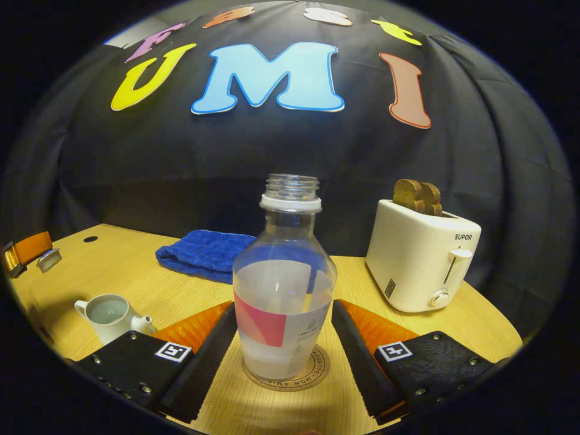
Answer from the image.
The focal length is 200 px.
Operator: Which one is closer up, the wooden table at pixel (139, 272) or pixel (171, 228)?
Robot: The wooden table at pixel (139, 272) is the nearer one.
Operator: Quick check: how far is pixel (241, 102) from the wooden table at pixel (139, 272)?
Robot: Best guess: 44.7 centimetres.
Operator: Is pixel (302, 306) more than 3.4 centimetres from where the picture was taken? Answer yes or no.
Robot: Yes
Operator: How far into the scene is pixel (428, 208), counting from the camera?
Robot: Depth: 24.2 centimetres.
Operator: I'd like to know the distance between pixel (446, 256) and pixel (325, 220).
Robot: My estimate is 27.4 centimetres.
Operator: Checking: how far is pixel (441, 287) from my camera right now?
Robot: Its depth is about 18.2 centimetres.
